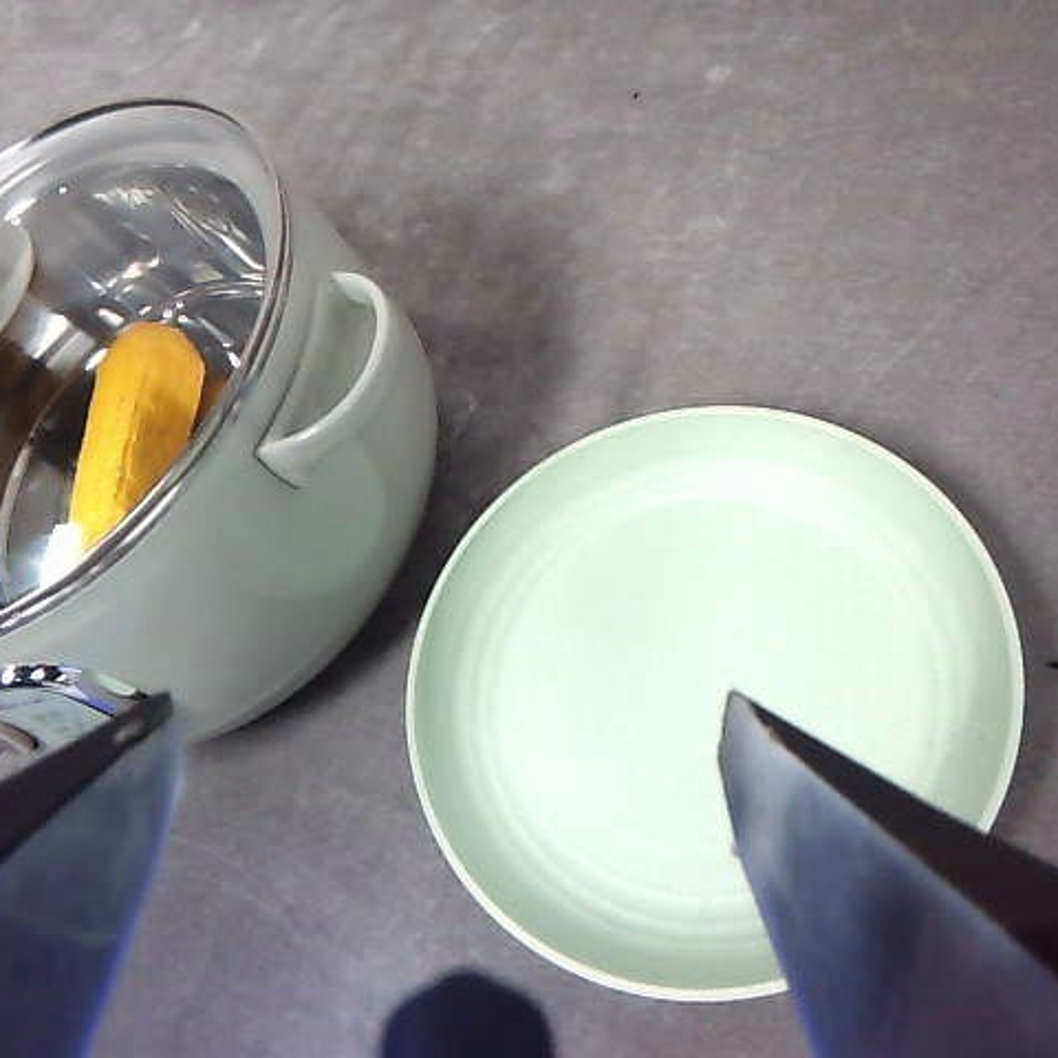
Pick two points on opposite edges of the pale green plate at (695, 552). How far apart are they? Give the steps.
Physical size ~ 19.9 cm
Edges: (464, 880), (947, 499)
Size in the image = sqrt((947 - 464)**2 + (880 - 499)**2) = 615 px
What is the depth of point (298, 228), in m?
0.349
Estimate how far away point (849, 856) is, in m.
0.091
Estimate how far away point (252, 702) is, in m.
0.381
